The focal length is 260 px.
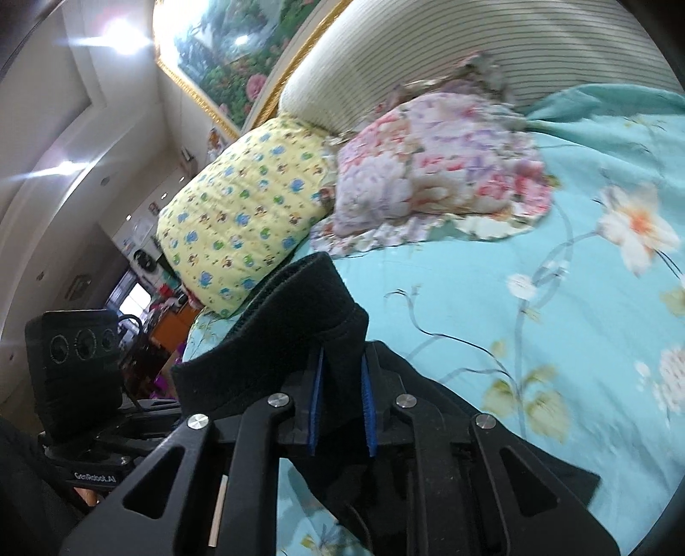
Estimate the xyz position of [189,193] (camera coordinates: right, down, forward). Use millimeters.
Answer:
(-426, -245, 633)

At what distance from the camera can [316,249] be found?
581mm

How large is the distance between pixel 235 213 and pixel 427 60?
535 millimetres

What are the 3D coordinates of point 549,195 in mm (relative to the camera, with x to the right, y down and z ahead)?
(260, -106, 241)

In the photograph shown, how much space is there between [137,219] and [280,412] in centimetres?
335.6

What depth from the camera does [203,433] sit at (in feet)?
0.209

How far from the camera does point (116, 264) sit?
3.218m

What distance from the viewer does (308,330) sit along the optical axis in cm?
12.4

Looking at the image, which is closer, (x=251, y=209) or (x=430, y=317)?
(x=430, y=317)

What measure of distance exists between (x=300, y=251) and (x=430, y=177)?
0.371m

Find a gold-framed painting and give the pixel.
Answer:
(223, 51)

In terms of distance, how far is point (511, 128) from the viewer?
0.942ft

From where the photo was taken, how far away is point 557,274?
196 mm

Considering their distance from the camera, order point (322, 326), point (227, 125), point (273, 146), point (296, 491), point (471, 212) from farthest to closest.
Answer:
1. point (227, 125)
2. point (273, 146)
3. point (471, 212)
4. point (296, 491)
5. point (322, 326)

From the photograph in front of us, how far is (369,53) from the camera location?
355 millimetres

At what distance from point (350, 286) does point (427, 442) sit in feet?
1.221

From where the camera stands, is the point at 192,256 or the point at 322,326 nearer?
the point at 322,326

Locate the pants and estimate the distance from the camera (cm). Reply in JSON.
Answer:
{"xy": [296, 325], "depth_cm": 12.2}

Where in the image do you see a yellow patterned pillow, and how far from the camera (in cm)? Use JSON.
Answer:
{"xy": [244, 214], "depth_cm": 60.0}

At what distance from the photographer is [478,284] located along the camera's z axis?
0.860ft
